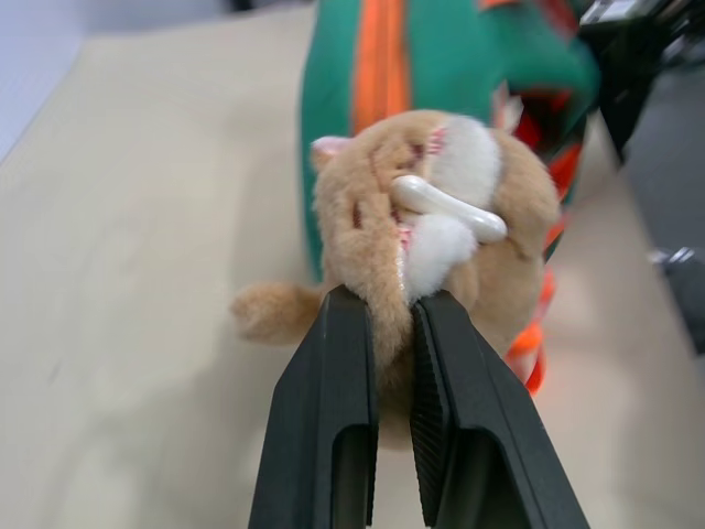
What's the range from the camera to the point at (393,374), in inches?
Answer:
About 3.2 in
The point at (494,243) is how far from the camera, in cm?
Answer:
About 10.3 cm
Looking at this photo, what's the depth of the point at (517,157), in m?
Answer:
About 0.107 m
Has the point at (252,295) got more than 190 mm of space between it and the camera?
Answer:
No
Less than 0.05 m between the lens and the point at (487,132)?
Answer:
No
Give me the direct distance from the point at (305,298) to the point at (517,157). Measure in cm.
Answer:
About 6.4 cm
